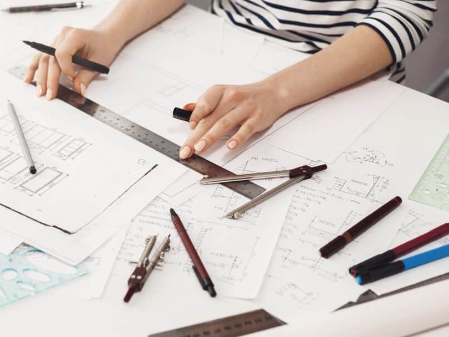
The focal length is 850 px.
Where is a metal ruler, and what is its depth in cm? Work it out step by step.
Location: (147, 137)
Edge pixels: (12, 67), (259, 194)
Apparent size = √((259 − 12)² + (194 − 67)²) = 278 px
Actual size ≈ 30.5 cm
Distance from the camera = focal length × actual size ÷ apparent size = 850 × 30.5 ÷ 278 = 93.3 cm
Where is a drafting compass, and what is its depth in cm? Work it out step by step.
Location: (269, 193)
Edge pixels: (200, 183), (325, 168)
Apparent size = √((325 − 200)² + (183 − 168)²) = 126 px
Actual size ≈ 12.9 cm
Distance from the camera = focal length × actual size ÷ apparent size = 850 × 12.9 ÷ 126 = 87.0 cm
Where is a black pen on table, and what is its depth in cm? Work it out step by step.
Location: (193, 256)
Edge pixels: (171, 209), (213, 296)
Apparent size = √((213 − 171)² + (296 − 209)²) = 97 px
Actual size ≈ 8.9 cm
Distance from the camera = focal length × actual size ÷ apparent size = 850 × 8.9 ÷ 97 = 78.0 cm
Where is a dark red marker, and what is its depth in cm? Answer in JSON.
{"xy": [402, 249], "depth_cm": 78.5}
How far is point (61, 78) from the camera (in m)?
1.04
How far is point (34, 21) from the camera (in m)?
1.15
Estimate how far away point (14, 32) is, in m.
1.12
